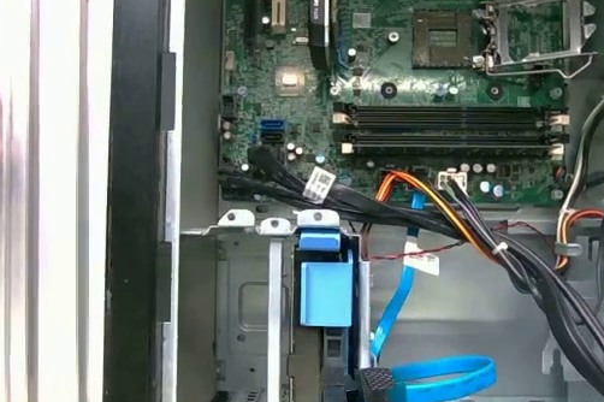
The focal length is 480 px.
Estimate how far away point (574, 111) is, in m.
0.344
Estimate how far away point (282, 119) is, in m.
0.335
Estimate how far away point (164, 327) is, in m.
0.188
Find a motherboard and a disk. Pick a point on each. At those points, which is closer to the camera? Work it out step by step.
Motherboard: pixel (421, 46), depth ≈ 34.0 cm
Disk: pixel (327, 287), depth ≈ 19.7 cm
Compare the depths: 19.7 < 34.0
Answer: disk
